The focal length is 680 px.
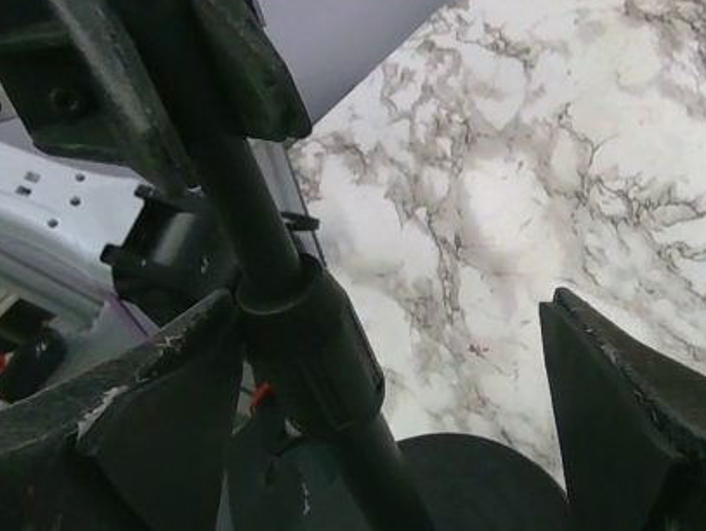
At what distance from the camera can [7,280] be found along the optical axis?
0.746 meters

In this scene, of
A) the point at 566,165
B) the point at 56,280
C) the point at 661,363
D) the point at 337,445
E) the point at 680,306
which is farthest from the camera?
the point at 56,280

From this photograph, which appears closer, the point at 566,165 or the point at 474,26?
the point at 566,165

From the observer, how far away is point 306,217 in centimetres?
55.9

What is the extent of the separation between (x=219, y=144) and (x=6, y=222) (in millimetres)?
366

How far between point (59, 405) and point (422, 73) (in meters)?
0.560

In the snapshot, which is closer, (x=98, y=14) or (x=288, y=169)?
(x=98, y=14)

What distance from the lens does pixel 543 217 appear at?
421 millimetres

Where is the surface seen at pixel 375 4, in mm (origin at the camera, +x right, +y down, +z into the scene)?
(23, -270, 686)

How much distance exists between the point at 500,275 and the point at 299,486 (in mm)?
185

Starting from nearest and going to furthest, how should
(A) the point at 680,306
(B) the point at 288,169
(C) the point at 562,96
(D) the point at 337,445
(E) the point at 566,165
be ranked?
1. (D) the point at 337,445
2. (A) the point at 680,306
3. (E) the point at 566,165
4. (C) the point at 562,96
5. (B) the point at 288,169

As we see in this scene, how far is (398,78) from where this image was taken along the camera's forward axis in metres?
0.632

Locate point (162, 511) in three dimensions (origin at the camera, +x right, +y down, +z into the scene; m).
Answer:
(-0.026, 0.034, 0.099)

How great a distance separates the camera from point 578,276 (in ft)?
1.249

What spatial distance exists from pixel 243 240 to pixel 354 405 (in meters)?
0.050

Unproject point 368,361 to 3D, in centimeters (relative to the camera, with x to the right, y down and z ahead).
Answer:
(0.4, 2.2, 16.1)

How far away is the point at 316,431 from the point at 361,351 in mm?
21

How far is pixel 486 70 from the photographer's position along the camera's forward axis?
0.544 metres

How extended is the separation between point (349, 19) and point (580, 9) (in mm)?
266

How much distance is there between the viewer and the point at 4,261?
0.721m

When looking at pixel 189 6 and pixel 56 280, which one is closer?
pixel 189 6

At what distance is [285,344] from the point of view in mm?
142

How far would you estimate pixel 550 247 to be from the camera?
404 mm
